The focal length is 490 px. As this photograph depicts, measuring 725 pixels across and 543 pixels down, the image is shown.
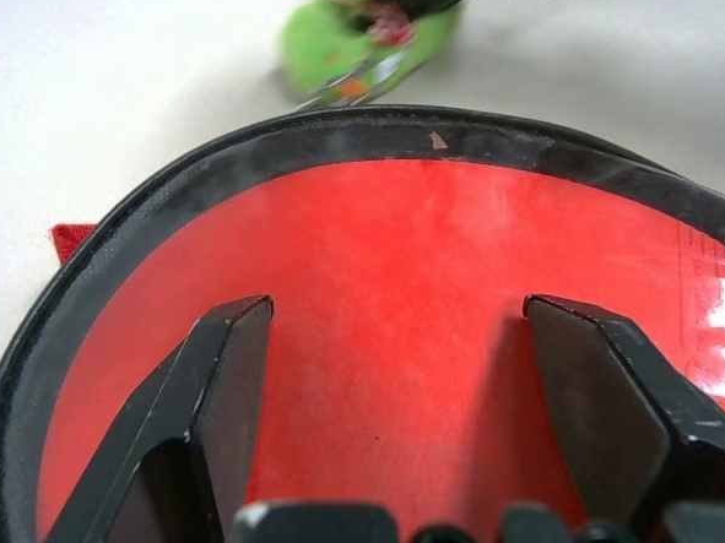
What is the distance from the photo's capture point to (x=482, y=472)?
9.2 cm

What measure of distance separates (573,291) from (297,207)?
0.240 feet

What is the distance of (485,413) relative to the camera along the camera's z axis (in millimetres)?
98

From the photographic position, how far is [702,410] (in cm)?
6.2

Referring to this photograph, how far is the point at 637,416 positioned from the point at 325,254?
77 mm

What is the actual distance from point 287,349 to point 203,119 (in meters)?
0.119

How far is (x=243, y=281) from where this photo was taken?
0.119 metres

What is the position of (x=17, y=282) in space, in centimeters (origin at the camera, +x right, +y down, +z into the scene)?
(-10.0, 0.3, 14.0)

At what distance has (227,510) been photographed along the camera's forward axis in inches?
2.66

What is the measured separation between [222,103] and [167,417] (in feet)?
0.524

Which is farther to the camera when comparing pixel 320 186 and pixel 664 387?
pixel 320 186

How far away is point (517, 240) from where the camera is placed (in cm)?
12.2

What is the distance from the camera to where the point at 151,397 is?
6.4 centimetres

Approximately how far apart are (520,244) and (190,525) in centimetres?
9.4

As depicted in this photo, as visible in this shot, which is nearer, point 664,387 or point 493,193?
point 664,387

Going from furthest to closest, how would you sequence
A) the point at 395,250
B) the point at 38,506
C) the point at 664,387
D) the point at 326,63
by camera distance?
the point at 326,63, the point at 395,250, the point at 38,506, the point at 664,387

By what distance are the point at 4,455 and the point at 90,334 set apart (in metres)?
0.029

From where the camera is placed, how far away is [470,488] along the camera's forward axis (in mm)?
91

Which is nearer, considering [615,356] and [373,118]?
[615,356]

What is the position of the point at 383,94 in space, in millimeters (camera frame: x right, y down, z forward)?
(8, -67, 183)

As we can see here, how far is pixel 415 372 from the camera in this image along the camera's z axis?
0.104 meters

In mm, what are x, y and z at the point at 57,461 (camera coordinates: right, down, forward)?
(-60, 37, 94)

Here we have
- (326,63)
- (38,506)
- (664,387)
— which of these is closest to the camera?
(664,387)
